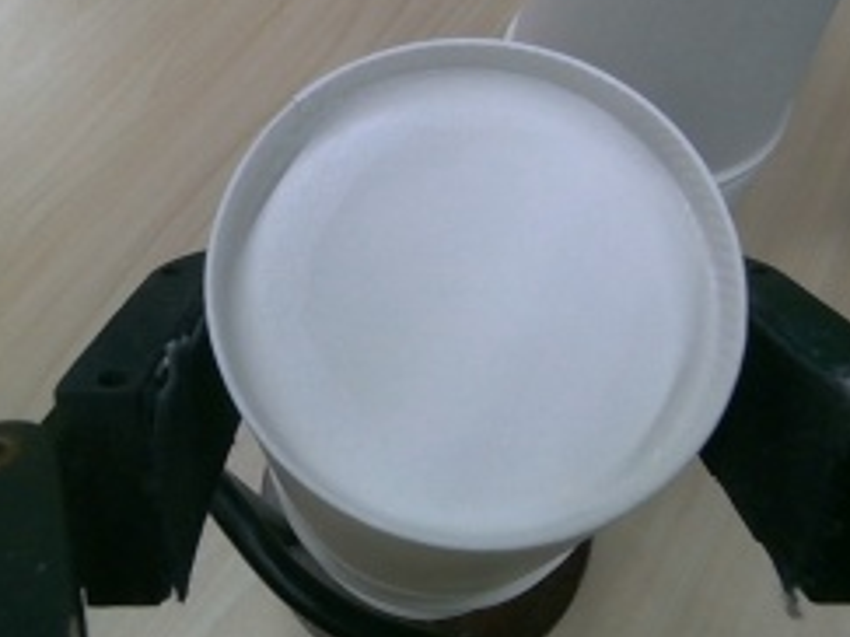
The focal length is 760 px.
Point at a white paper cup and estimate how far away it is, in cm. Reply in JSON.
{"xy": [473, 274], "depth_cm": 7.8}
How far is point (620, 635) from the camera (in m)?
0.23
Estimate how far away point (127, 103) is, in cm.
33.3
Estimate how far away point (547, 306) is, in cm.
7.7
